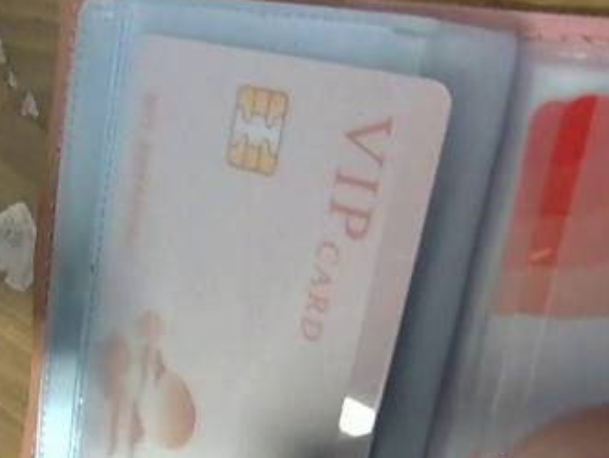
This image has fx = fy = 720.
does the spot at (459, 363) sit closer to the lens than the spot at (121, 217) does Yes
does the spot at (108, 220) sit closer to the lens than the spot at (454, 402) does No
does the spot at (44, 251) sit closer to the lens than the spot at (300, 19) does No
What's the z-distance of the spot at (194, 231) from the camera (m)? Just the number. 0.109
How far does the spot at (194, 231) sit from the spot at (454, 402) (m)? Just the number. 0.046
